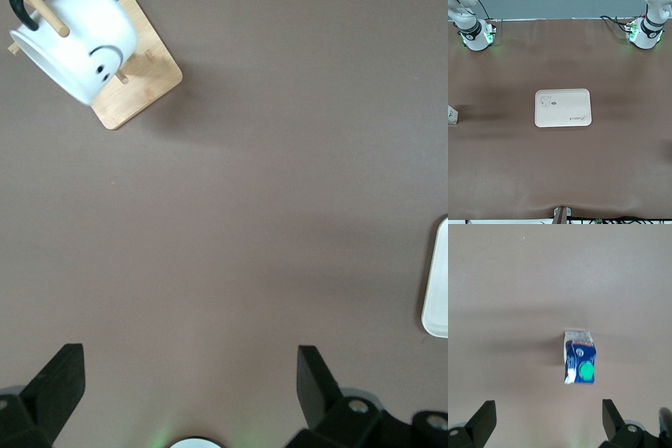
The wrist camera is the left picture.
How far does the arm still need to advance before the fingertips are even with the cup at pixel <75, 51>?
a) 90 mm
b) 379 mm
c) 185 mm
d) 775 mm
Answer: c
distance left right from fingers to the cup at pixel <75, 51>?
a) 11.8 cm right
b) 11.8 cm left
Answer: b
